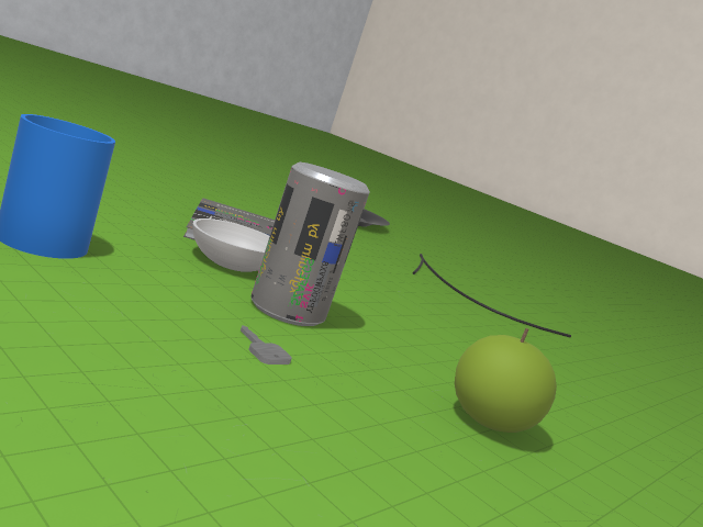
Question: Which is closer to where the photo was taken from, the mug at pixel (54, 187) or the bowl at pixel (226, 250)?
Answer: The mug.

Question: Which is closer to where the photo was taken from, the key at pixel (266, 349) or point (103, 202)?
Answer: The key at pixel (266, 349).

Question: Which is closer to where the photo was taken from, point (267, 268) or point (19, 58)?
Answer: Point (267, 268).

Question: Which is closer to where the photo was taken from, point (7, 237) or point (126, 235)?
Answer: Point (7, 237).

